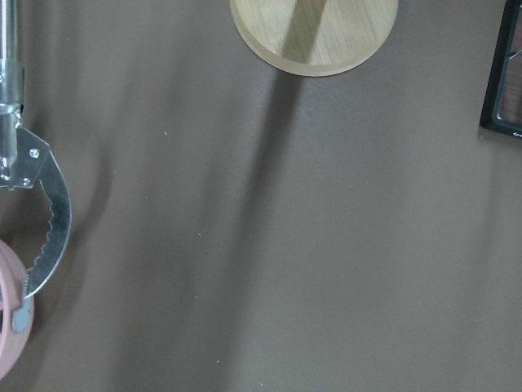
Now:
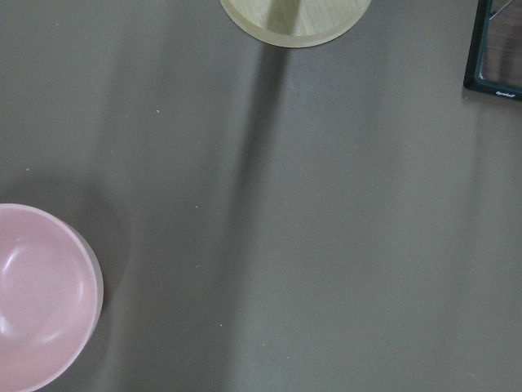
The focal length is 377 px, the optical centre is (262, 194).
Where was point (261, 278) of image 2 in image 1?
[262, 314]
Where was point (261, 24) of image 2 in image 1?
[276, 51]
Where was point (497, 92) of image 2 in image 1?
[515, 133]
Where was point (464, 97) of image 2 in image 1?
[480, 136]
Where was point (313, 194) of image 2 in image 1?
[321, 228]
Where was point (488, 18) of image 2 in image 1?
[507, 58]
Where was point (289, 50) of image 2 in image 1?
[303, 78]
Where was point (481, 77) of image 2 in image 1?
[499, 117]
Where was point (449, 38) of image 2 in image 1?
[467, 76]
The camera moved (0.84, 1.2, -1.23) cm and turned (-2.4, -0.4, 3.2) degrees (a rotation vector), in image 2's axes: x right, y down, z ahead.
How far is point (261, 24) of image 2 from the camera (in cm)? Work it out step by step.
Match in image 1: (276, 51)
Lens distortion: small
Corrected for the turn = (276, 51) rotated by (2.4, 0.4, -3.2) degrees = (270, 32)
Parallax in x = 270 - 261 = 9 px, too small to triangulate
Estimated depth ≈ 33.4 cm
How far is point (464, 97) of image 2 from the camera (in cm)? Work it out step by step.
Match in image 1: (480, 136)
Lens distortion: small
Corrected for the turn = (480, 136) rotated by (2.4, 0.4, -3.2) degrees = (481, 107)
Parallax in x = 481 - 464 = 17 px
Pixels from centre = 481 - 262 = 219 px
Depth = (focal length · move right - pixels from centre · move ahead) / parallax = (377 · 0.84 - 219 · (-1.23)) / 17 = (316.68 - (-269.37)) / 17 = 586.05 / 17 = 34.5 cm
